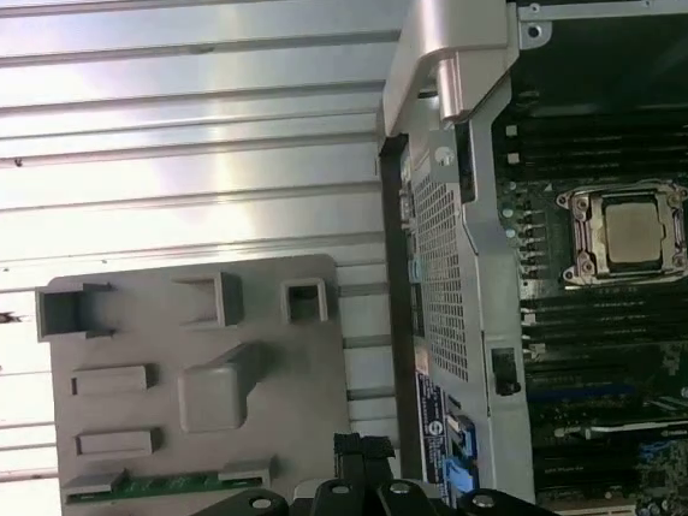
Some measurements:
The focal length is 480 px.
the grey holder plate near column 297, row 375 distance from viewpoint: 35 centimeters
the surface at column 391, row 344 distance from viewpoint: 35 centimeters
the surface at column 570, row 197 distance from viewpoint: 36 centimeters
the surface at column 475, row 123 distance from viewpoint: 22 centimeters
